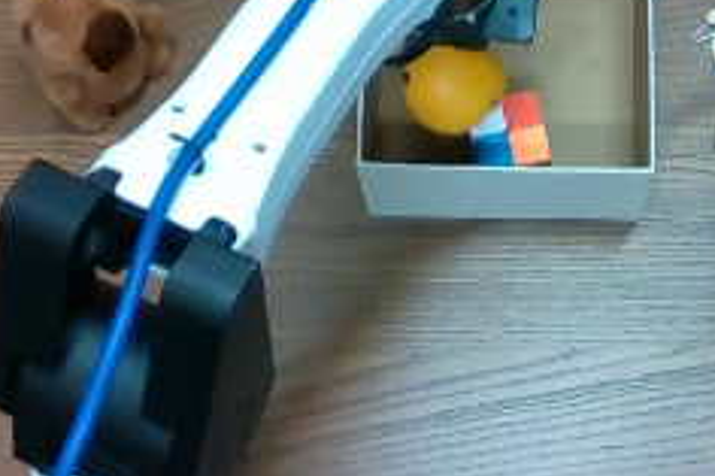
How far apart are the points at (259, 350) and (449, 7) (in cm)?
25.9
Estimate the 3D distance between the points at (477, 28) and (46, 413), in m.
0.336
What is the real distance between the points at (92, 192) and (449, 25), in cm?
31.0
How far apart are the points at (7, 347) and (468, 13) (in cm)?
31.9
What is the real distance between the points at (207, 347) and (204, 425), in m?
0.036
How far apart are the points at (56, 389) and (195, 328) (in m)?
0.079
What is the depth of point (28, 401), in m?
0.514
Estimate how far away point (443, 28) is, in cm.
76.0
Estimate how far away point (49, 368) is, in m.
0.501
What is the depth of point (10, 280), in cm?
48.7
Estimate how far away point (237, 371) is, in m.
0.498
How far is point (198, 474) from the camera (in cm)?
50.8
